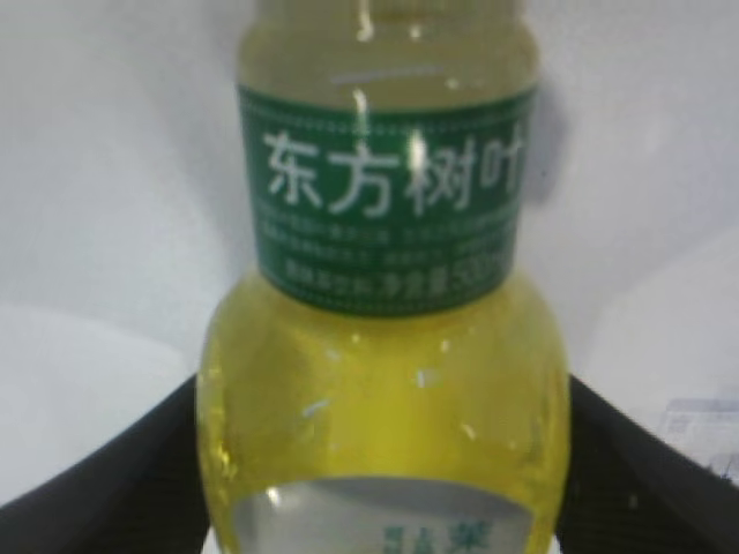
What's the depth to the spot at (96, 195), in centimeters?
12.2
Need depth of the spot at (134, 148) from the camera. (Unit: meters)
0.116
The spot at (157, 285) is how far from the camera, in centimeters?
13.3
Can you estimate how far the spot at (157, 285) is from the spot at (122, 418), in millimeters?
46
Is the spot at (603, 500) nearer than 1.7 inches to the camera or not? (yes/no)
No
